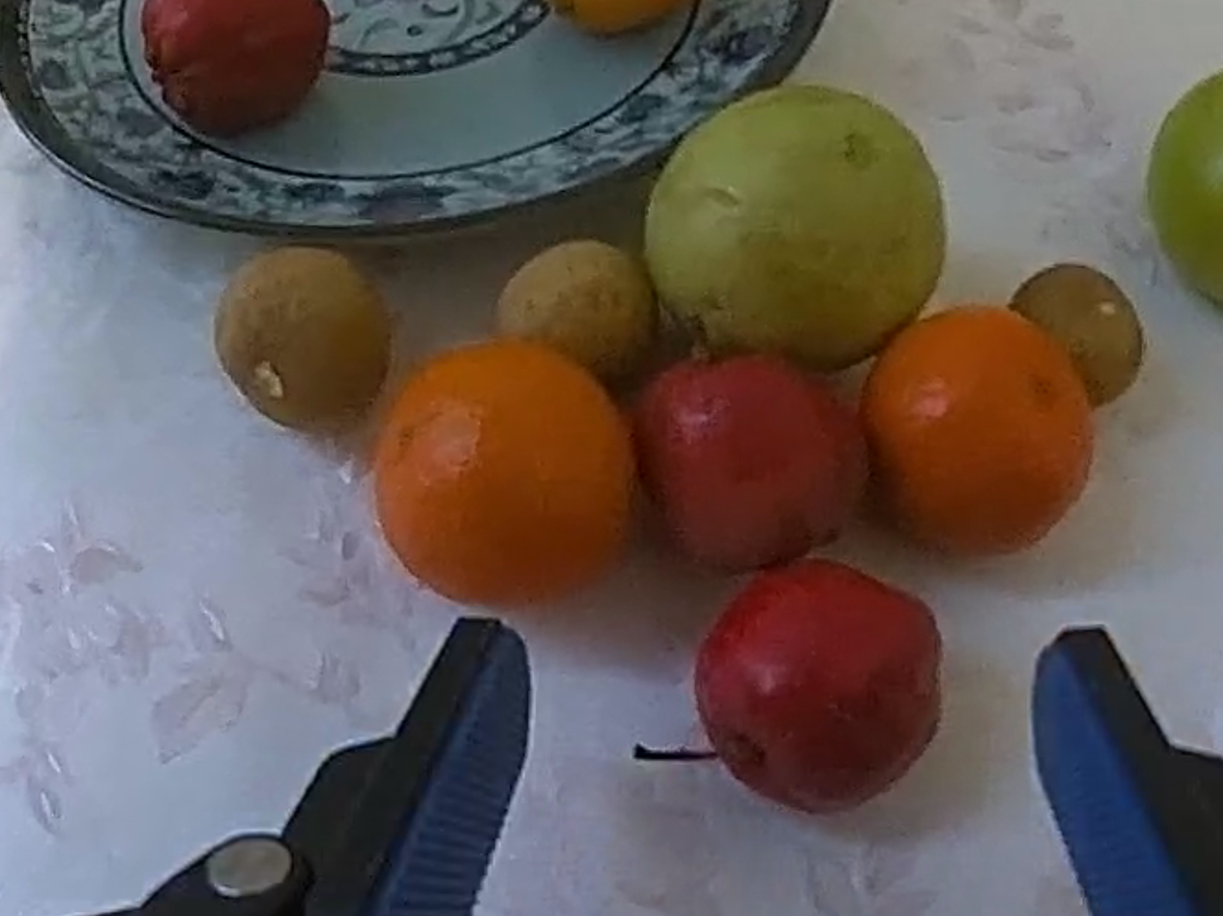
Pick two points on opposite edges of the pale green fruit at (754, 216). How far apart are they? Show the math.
Real span ≈ 4.3 cm
Opposite edges: (650, 197), (946, 251)
Apparent span = √((946 - 650)² + (251 - 197)²) = 301 px
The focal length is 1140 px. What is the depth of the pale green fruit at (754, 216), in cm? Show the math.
Distance = focal length · real span / apparent span = 1140 · 4.3 / 301 = 16.3 cm
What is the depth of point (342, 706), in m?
0.142
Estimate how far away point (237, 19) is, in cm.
16.8
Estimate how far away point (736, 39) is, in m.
0.212
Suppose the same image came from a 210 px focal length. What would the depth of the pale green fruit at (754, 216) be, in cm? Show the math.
Distance = focal length · real span / apparent span = 210 · 4.3 / 301 = 3.0 cm
